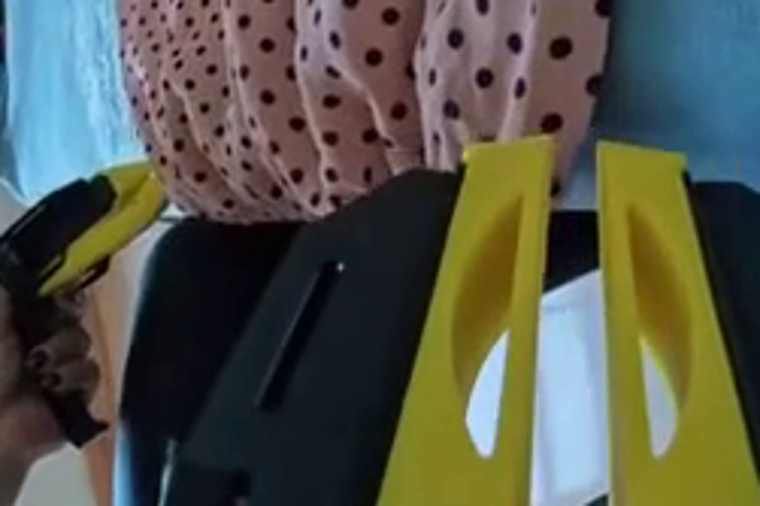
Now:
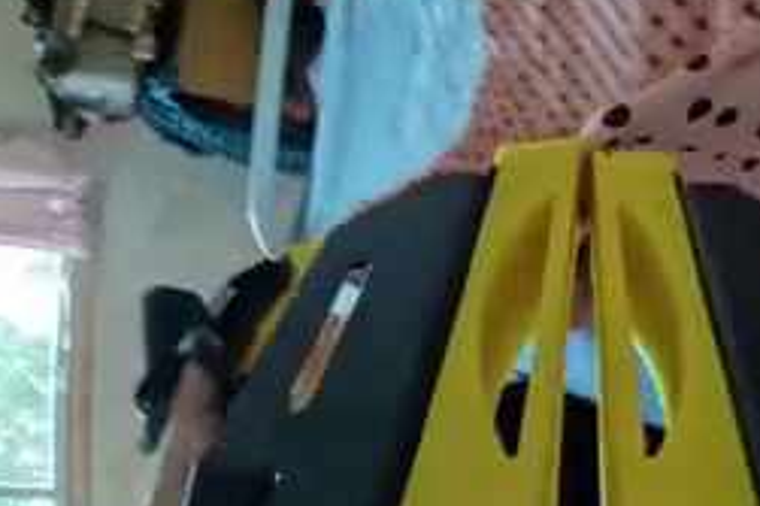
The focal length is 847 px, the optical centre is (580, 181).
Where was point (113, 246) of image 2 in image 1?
out of view
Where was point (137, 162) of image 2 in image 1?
out of view
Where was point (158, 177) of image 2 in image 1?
out of view
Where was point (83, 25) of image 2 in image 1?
out of view
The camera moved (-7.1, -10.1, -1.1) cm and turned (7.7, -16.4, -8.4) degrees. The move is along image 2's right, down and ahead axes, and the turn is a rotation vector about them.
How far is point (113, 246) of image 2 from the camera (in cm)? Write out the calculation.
Match in image 1: out of view, so can't triangulate
Depth by eye ≈ 356.3 cm
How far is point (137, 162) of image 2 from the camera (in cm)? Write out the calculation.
Match in image 1: out of view, so can't triangulate
Depth by eye ≈ 359.1 cm
